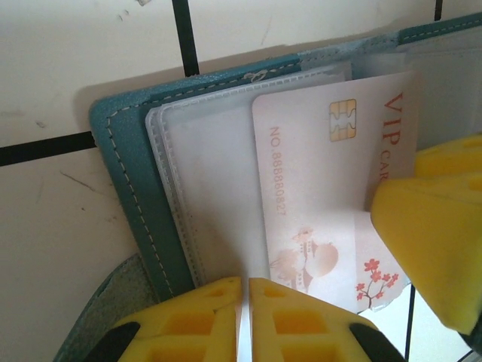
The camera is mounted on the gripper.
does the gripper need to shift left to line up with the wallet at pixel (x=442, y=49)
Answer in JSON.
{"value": false}
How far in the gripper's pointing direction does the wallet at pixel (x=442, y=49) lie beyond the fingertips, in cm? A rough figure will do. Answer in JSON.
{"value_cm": 4}
